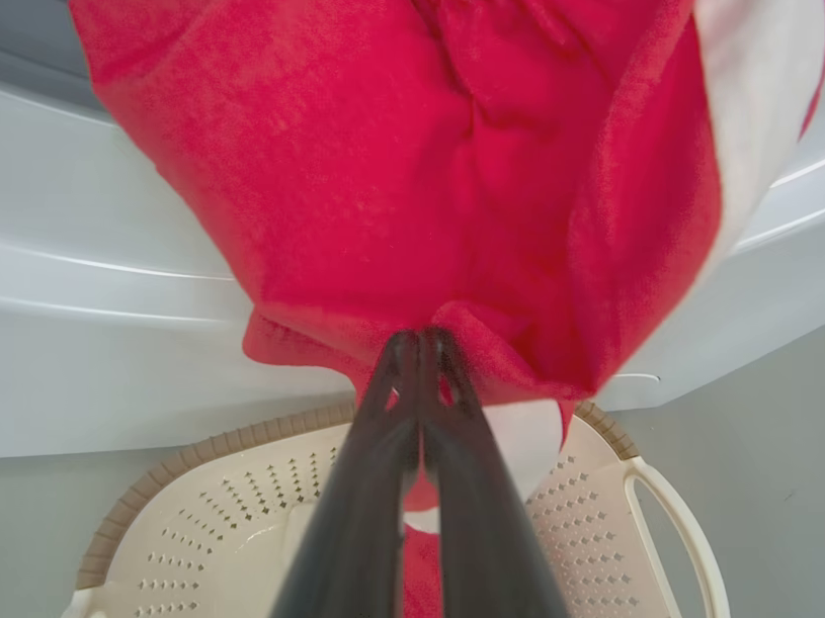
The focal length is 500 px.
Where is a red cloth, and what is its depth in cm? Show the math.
Pixel: (397, 73)
Edge pixels: (151, 158), (722, 158)
Apparent size = 722 - 151 = 571 px
True size ≈ 11.9 cm
Distance = focal length * true size / apparent size = 500 * 11.9 / 571 = 10.4 cm
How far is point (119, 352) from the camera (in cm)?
21.0
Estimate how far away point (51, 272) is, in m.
0.17
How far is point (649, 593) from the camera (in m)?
0.27
